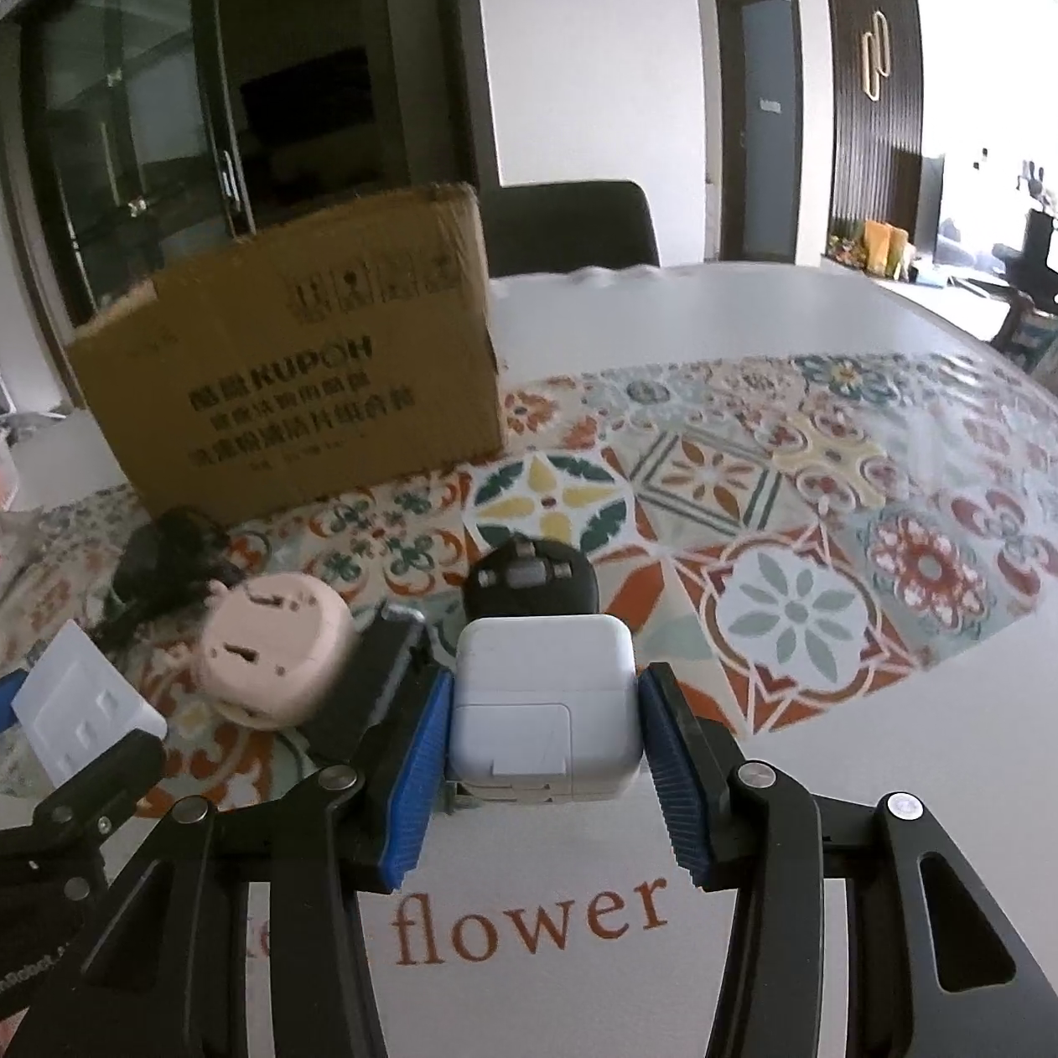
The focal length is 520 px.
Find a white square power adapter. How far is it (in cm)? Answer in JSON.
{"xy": [547, 688], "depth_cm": 11.1}
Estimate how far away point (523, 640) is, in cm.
12.0
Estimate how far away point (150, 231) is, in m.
1.829
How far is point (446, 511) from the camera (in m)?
0.272
